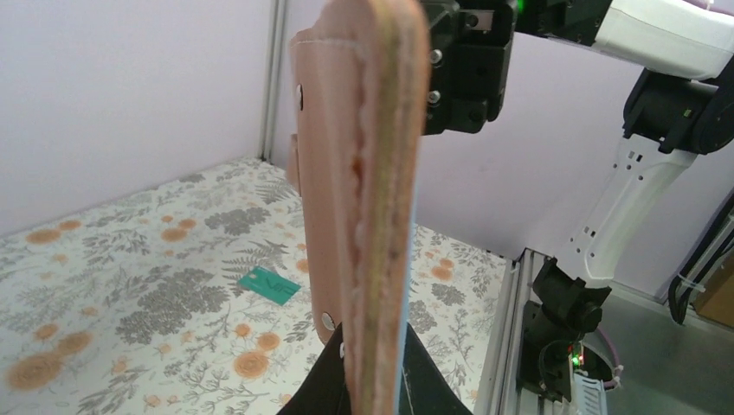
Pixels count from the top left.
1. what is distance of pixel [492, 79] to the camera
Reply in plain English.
The distance between the camera and pixel [492, 79] comes out to 7.8 inches.
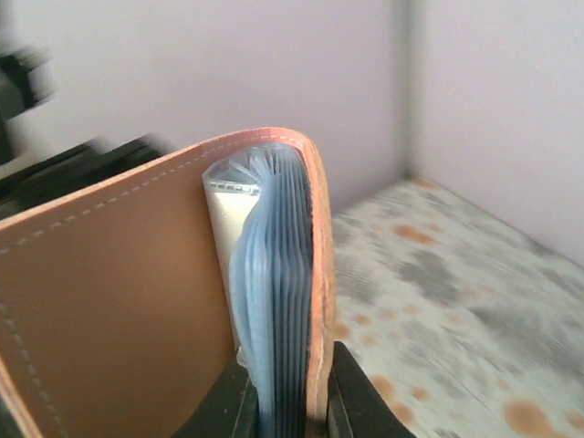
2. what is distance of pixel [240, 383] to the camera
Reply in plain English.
The distance between the camera and pixel [240, 383] comes out to 2.7 inches.
